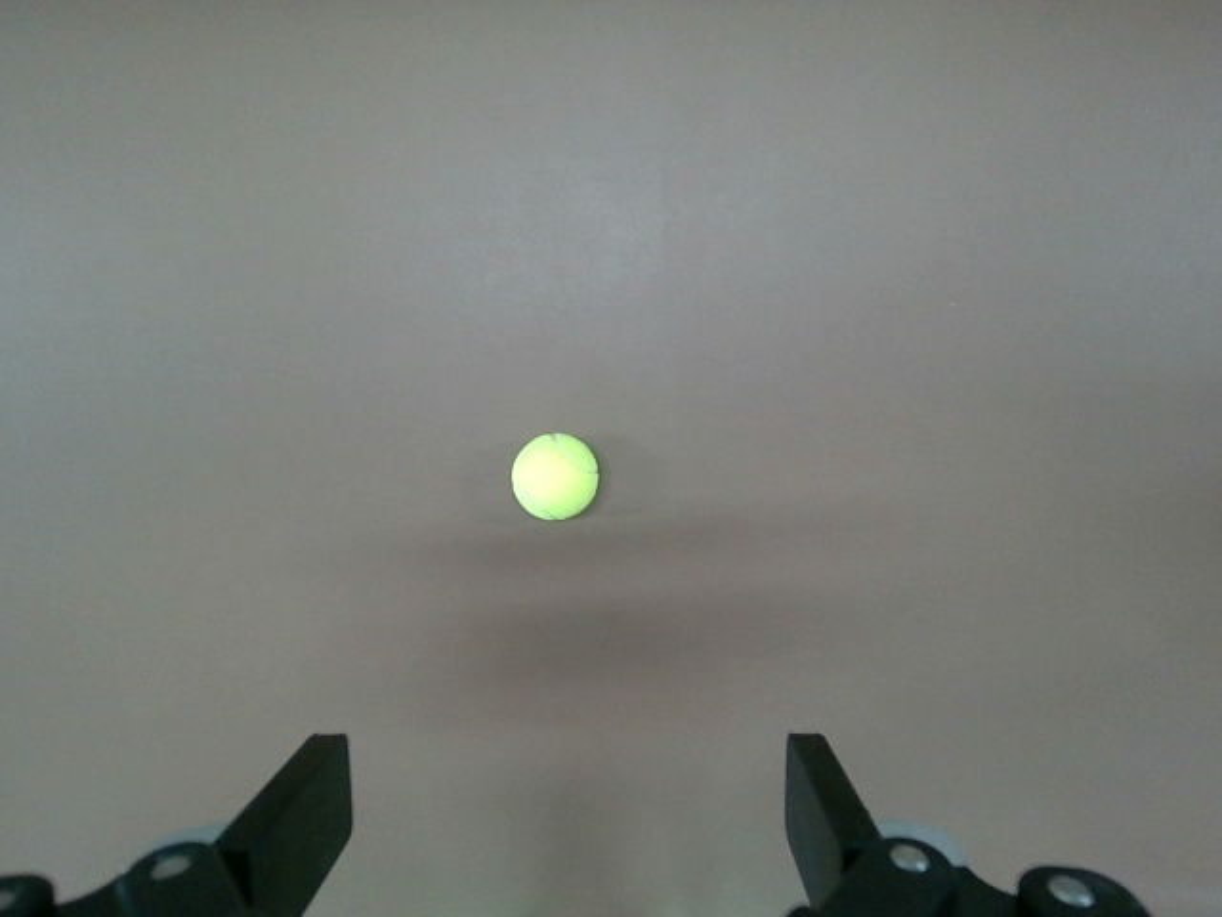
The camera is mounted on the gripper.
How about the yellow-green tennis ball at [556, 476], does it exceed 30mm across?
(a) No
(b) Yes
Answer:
b
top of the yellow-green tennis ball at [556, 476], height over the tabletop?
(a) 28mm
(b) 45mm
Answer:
b
